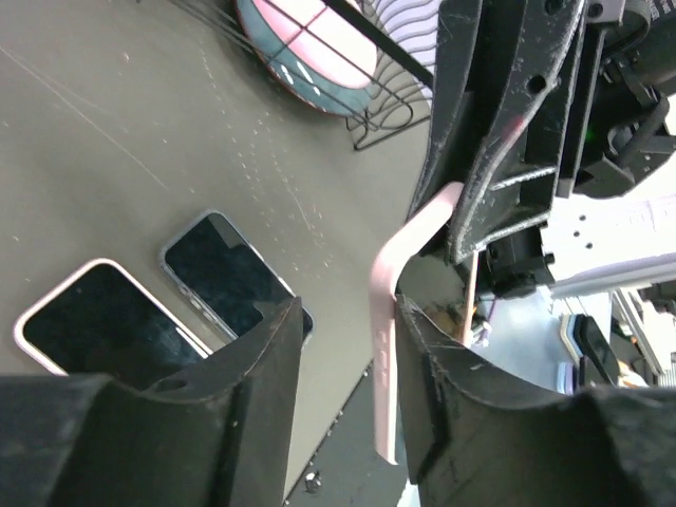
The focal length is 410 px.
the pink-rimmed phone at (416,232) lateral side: right
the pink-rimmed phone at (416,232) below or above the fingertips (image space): above
